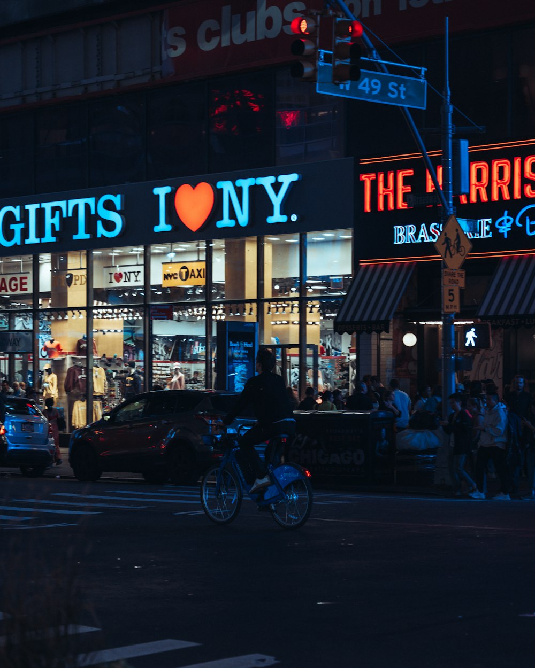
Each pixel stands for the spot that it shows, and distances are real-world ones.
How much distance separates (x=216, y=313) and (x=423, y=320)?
5.57 meters

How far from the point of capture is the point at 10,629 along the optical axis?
402 cm

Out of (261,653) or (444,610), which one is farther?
(444,610)

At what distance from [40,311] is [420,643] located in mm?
27445

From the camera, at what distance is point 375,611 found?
758 cm

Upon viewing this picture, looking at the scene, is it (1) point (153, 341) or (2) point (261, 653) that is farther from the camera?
(1) point (153, 341)

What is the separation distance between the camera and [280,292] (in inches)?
1111

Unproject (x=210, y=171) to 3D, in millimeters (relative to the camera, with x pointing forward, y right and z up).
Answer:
(29875, -1482, 4236)

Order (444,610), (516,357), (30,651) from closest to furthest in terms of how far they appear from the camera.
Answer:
(30,651) → (444,610) → (516,357)

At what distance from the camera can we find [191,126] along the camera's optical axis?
99.6ft

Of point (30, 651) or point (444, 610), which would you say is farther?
point (444, 610)

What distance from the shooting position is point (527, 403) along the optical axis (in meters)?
19.4

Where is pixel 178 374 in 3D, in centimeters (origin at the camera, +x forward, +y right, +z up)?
(2998, -232, -107)

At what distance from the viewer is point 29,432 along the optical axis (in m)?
22.5

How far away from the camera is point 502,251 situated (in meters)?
25.0

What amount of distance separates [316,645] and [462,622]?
1096 millimetres

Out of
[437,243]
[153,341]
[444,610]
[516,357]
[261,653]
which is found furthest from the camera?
[153,341]

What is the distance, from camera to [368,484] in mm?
19328

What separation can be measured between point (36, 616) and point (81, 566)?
5861 millimetres

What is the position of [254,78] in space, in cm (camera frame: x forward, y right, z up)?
(2914, -33, 648)

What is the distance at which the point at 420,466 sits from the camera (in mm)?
19359

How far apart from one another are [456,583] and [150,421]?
11935mm

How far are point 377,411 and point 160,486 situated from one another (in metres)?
3.96
